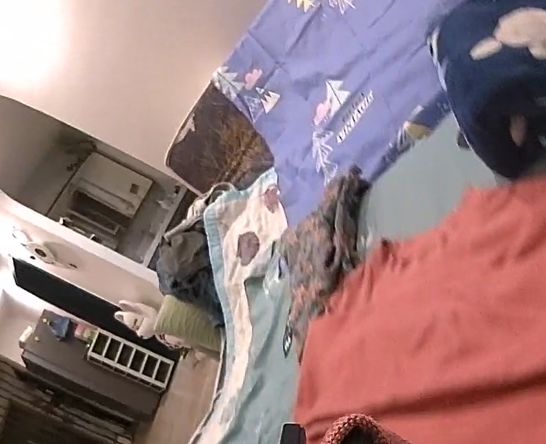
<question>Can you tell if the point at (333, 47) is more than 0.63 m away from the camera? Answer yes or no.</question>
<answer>Yes.</answer>
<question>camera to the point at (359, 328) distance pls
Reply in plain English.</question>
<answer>Approximately 0.42 m.</answer>
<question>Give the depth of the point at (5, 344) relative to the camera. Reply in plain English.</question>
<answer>Its depth is about 3.84 m.</answer>
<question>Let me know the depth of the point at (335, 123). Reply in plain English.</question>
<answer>The depth is 1.04 m.</answer>
